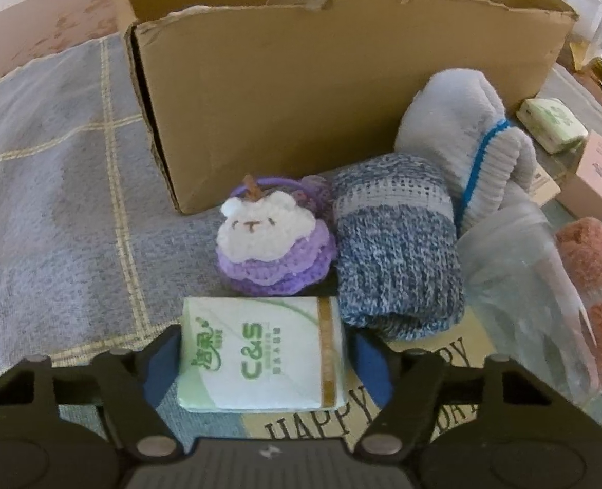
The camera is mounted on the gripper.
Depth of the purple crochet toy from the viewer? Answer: 14.3 cm
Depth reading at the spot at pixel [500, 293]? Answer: 15.5 cm
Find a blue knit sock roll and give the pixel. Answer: [397, 251]
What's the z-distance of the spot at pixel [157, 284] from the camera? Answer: 16.5 cm
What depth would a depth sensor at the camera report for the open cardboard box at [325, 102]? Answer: 15.8 cm
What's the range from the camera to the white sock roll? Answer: 16.0 cm
